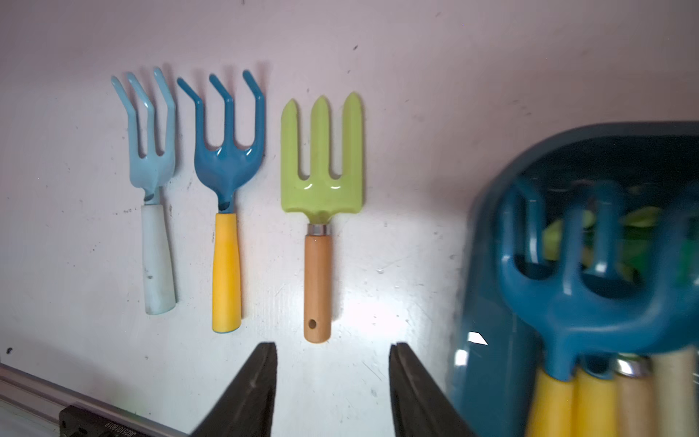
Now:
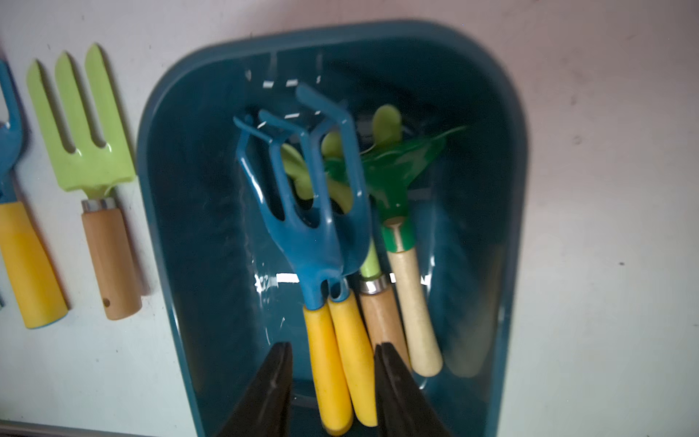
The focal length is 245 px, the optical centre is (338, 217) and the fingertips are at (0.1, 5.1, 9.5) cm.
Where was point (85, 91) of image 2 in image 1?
[332, 130]
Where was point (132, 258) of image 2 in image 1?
[330, 283]
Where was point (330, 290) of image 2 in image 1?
[587, 363]
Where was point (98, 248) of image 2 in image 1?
[317, 271]
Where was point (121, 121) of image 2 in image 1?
[362, 159]
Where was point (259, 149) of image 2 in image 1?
[522, 208]
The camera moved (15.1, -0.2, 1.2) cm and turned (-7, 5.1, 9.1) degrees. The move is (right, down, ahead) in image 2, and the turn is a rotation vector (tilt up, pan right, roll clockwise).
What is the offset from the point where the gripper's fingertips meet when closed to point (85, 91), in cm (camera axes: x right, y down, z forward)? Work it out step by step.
Same point in image 1: (332, 130)
Lens distortion: small
Corrected for the turn = (332, 130) rotated by (7, -5.1, -9.1) degrees = (292, 98)
Shift in x = 292 − 85 = 207 px
Pixels from centre = 292 − 338 = -46 px
Depth = (focal length × move right − pixels from centre × move ahead) ÷ shift = (245 × 15.1 − (-46) × 1.2) ÷ 207 = (3699.5 − (-55.2)) ÷ 207 = 3754.7 ÷ 207 = 18.1 cm
Right of the camera ≈ -18.8 cm
Down from the camera ≈ -8.8 cm
Offset = (right, down, depth) − fingertips = (-18.8, -8.8, 18.1) − (0.1, 5.1, 9.5) = (-18.9, -13.9, 8.6) cm
Would closing now pinch that exact spot? no
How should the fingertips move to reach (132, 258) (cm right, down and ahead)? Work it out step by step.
Same point in image 1: (330, 283)
Lens distortion: small
Corrected for the turn = (330, 283) rotated by (7, -5.1, -9.1) degrees = (317, 254)
Shift in x = 317 − 132 = 185 px
Pixels from centre = 317 − 338 = -21 px
Depth = (focal length × move right − pixels from centre × move ahead) ÷ shift = (245 × 15.1 − (-21) × 1.2) ÷ 185 = (3699.5 − (-25.2)) ÷ 185 = 3724.7 ÷ 185 = 20.1 cm
Right of the camera ≈ -16.9 cm
Down from the camera ≈ 3.1 cm
Offset = (right, down, depth) − fingertips = (-16.9, 3.1, 20.1) − (0.1, 5.1, 9.5) = (-17.0, -2.0, 10.6) cm
Would closing now pinch that exact spot? no
